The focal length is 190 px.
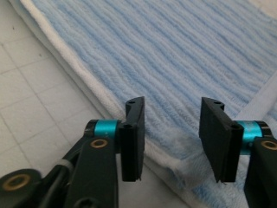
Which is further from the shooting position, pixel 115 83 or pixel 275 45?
pixel 275 45

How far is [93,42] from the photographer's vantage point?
0.493 ft

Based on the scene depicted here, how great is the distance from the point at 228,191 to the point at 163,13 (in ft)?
0.575

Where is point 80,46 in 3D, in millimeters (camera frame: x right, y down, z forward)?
(-43, -43, 146)

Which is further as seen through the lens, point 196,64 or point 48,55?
point 196,64

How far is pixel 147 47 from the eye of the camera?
0.161 metres

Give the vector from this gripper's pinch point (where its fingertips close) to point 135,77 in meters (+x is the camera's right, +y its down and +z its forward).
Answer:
(-0.022, -0.027, 0.027)

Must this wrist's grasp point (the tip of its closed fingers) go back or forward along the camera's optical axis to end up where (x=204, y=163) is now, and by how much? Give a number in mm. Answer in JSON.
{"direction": "back", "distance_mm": 20}

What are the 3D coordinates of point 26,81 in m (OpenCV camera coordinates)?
(-0.068, -0.013, 0.120)

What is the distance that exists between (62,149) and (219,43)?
166mm

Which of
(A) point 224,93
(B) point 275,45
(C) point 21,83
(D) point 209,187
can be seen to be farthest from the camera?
(B) point 275,45

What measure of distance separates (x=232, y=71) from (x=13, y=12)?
0.601 ft

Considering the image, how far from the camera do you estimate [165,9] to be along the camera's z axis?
0.200m

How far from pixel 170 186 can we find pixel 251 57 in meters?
0.153

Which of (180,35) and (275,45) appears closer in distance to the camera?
(180,35)

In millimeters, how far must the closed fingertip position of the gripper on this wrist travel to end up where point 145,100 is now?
24

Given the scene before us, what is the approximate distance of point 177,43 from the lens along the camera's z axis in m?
0.170

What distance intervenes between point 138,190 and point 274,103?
13.6cm

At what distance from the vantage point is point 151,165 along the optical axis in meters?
0.106

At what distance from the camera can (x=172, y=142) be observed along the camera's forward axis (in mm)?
102

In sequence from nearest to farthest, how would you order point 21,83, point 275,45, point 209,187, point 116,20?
point 209,187 < point 21,83 < point 116,20 < point 275,45

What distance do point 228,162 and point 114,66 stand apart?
0.102m

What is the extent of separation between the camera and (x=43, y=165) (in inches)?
3.81

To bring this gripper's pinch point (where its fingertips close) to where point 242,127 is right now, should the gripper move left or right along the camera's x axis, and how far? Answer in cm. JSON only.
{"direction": "right", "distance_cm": 1.9}

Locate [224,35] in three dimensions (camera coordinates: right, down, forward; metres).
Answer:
(0.091, -0.072, 0.190)

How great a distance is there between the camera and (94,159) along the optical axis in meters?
0.063

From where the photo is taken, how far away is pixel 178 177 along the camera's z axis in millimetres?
96
